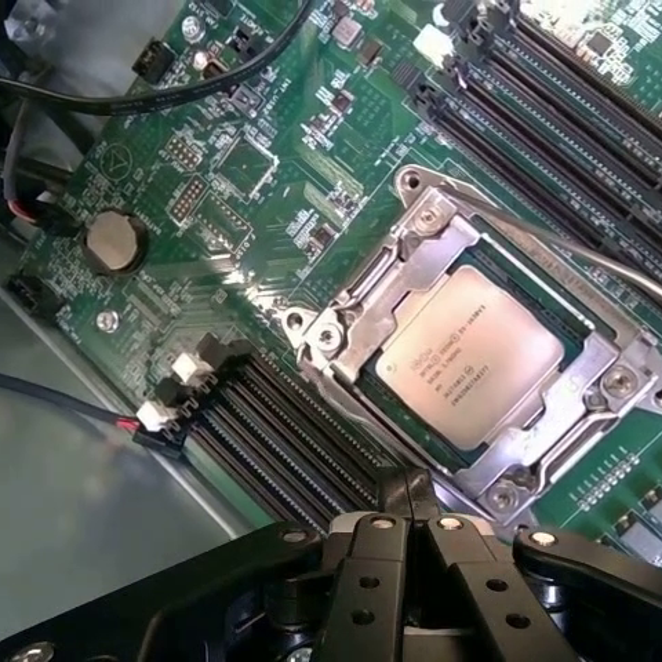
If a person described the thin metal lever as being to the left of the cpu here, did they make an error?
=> Yes.
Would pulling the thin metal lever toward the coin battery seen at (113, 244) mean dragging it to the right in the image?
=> No.
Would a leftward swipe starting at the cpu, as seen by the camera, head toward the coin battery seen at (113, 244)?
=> Yes.
